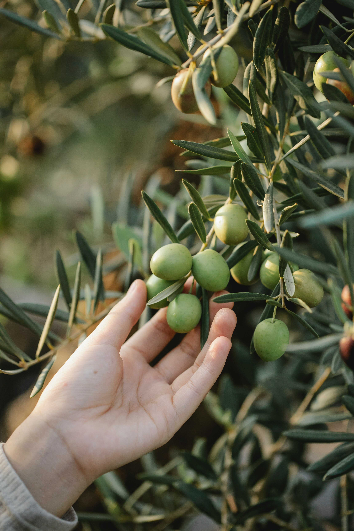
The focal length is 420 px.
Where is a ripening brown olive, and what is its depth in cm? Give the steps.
Position in the image: (187, 94)
Endpoints: (180, 70), (190, 113)
Apparent size = sqrt((190 - 180)**2 + (113 - 70)**2) = 44 px
Actual size ~ 2.6 cm
Distance from the camera = focal length * actual size / apparent size = 420 * 2.6 / 44 = 24.8 cm
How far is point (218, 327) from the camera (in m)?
0.30
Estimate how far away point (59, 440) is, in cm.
29.0
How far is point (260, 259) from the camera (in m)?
0.27
